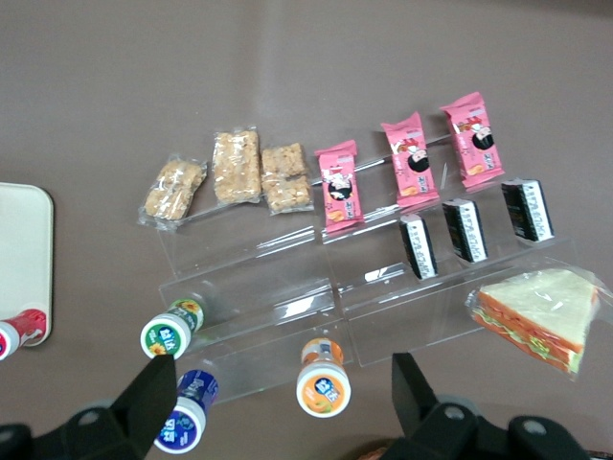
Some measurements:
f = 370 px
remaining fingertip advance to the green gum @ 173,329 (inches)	10.5
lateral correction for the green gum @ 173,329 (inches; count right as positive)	-6.0
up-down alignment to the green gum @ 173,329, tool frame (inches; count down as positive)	3.9
